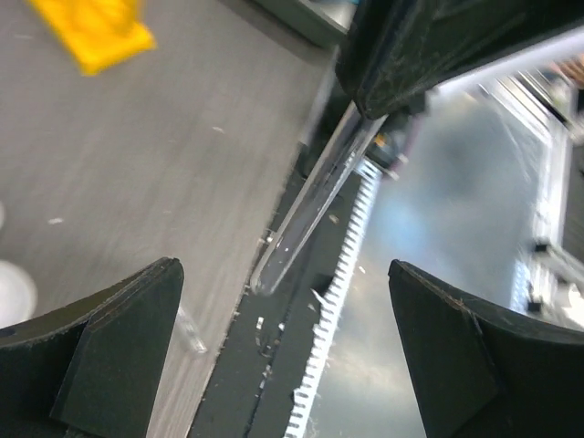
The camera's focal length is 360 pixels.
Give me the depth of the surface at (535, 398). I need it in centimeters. 6
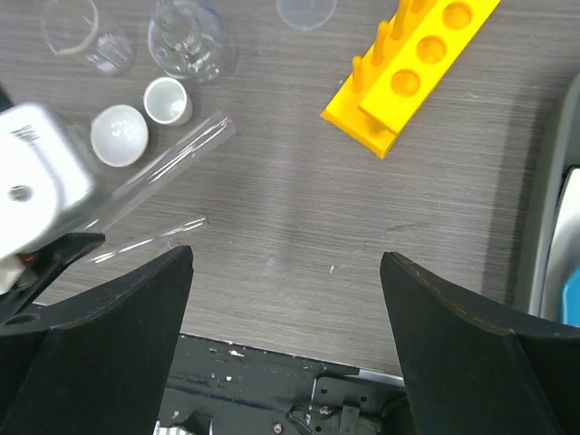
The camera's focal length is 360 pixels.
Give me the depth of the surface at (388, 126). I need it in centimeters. 27
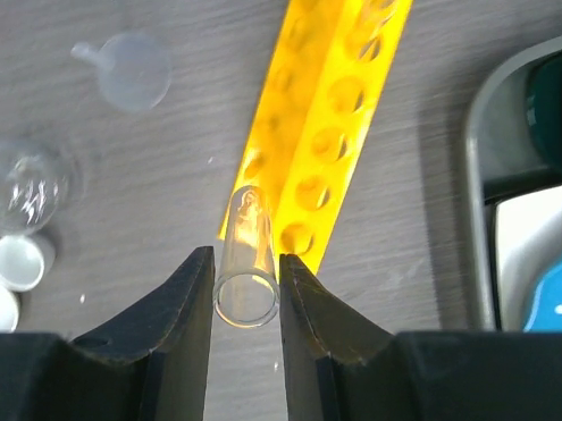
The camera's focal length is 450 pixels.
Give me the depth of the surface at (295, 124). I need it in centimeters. 34
